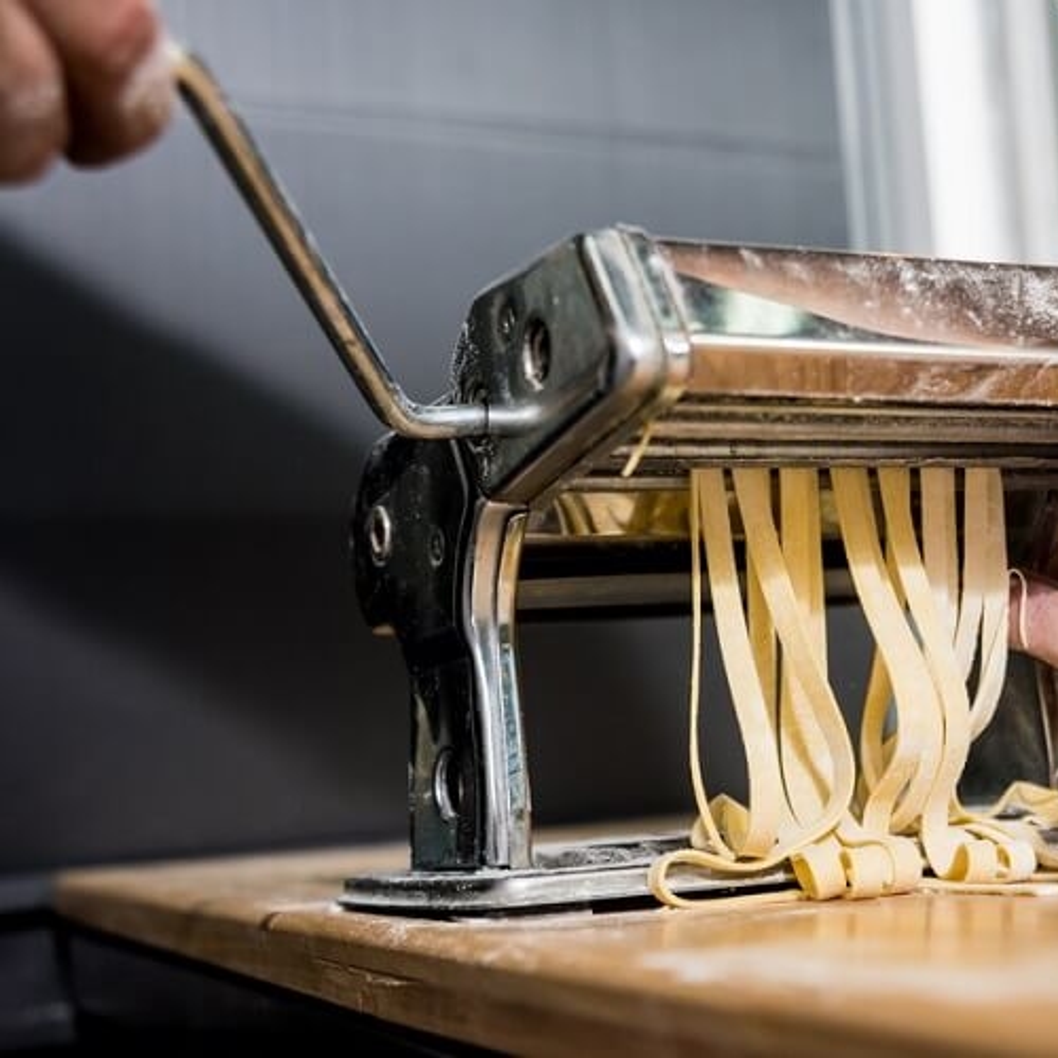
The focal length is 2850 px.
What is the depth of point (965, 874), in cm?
63.4
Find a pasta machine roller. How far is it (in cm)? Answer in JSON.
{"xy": [728, 394], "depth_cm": 58.9}
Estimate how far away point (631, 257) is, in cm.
58.4
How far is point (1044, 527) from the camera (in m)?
0.706
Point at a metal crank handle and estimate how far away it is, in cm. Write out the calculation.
Position in the image: (322, 276)
Edge pixels: (174, 47), (445, 436)
Size in pixels = √((445 - 174)² + (436 - 47)²) = 474 px
Physical size ≈ 9.8 cm
Distance from the camera = focal length × physical size / size in pixels = 2850 × 9.8 / 474 = 58.9 cm
